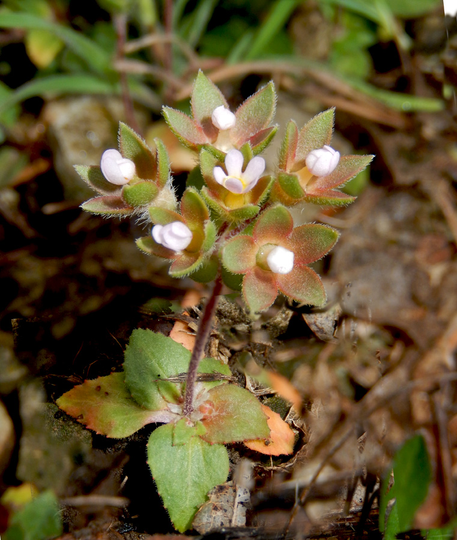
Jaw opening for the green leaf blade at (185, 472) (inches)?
0.3 in
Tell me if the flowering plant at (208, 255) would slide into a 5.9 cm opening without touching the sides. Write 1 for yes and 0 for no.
1
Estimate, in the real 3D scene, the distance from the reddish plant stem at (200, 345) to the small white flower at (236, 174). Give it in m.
0.017 m
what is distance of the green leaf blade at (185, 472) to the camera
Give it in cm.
7.3 cm
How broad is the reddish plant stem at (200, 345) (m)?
0.001 m
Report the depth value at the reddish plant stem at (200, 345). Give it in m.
0.071 m
